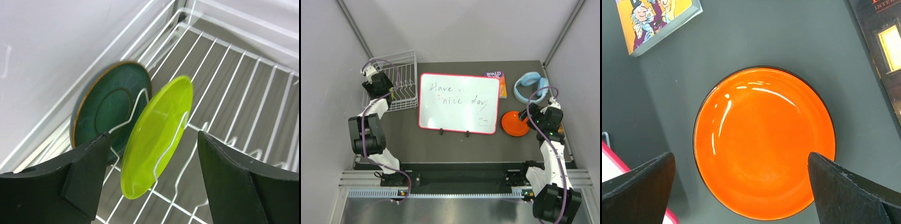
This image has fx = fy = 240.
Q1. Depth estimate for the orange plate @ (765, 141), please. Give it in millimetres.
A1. 246

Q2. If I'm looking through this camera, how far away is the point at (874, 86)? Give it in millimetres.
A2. 214

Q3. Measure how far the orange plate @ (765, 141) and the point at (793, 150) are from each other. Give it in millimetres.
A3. 31

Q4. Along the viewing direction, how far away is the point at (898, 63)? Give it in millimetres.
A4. 196

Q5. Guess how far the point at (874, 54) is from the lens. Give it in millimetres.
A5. 205

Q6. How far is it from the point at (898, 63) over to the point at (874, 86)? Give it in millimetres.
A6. 27

